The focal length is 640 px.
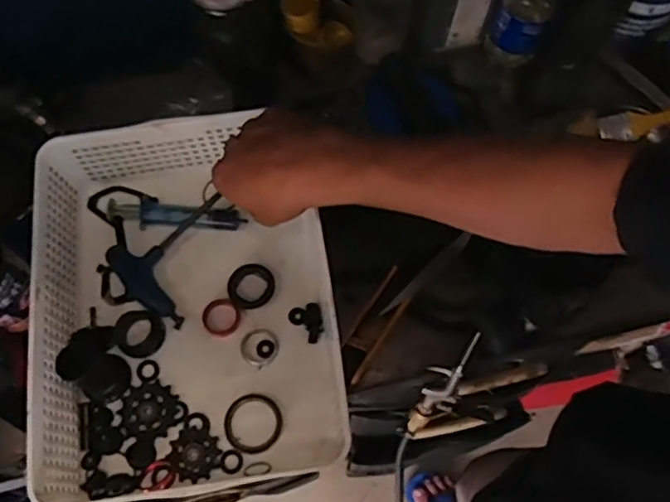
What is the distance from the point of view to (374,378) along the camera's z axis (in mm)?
604

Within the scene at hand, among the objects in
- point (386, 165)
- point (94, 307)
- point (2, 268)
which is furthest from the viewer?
point (94, 307)

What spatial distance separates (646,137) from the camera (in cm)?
71.7

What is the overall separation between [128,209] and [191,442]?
238 mm

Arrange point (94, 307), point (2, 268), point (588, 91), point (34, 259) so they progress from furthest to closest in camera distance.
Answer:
point (588, 91) → point (94, 307) → point (34, 259) → point (2, 268)

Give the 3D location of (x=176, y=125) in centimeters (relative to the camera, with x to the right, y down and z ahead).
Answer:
(-14.9, -11.8, 60.3)

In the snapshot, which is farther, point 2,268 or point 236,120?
point 236,120

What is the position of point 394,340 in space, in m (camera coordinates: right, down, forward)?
(0.057, 0.086, 0.625)

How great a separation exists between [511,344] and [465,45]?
37.5 centimetres

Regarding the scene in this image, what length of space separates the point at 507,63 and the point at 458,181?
1.287 ft

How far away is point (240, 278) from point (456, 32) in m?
0.38

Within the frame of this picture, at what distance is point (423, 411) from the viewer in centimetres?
65.9

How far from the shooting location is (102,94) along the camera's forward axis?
707mm

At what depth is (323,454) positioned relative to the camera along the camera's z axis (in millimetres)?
562

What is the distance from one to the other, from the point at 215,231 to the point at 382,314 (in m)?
0.18

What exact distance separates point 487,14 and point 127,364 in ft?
1.76

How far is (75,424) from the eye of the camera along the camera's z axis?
56.2 cm

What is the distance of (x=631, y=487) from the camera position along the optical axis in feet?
1.10

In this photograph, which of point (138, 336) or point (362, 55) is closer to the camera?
point (138, 336)

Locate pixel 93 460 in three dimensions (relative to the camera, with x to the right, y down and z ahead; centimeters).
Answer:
(-21.0, 18.3, 56.0)

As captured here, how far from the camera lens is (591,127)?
2.301 feet

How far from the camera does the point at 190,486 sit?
1.801ft

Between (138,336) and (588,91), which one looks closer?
(138,336)
